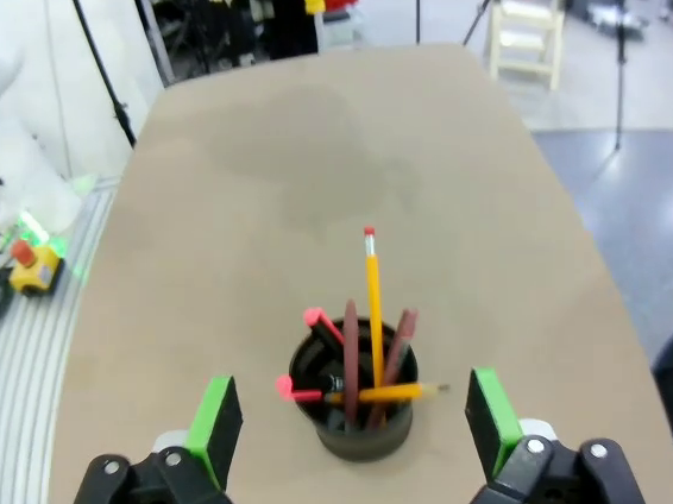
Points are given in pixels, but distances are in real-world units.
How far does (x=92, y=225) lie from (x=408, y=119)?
61.5cm

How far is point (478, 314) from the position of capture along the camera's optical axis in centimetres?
39.0

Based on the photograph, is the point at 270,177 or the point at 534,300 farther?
the point at 270,177

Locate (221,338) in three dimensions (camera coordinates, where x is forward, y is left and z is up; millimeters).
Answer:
(408, 113, -84)

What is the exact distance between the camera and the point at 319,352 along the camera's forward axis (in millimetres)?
290

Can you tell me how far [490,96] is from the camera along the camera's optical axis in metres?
0.622

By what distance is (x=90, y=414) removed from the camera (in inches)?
14.42

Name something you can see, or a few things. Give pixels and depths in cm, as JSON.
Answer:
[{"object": "pale wooden chair", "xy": [527, 38], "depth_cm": 228.2}]

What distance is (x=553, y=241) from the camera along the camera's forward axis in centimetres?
43.2

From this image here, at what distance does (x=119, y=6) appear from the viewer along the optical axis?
1360mm

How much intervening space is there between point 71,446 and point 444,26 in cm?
329.2

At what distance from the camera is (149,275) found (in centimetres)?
46.9

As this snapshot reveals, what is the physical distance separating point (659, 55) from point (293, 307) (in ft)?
12.819

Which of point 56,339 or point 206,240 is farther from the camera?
point 56,339

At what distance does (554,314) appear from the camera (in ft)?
1.237

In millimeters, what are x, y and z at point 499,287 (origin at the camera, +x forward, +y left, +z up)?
(405, -162, -34)

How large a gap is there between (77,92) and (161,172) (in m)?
1.070

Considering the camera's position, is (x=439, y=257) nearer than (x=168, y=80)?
Yes
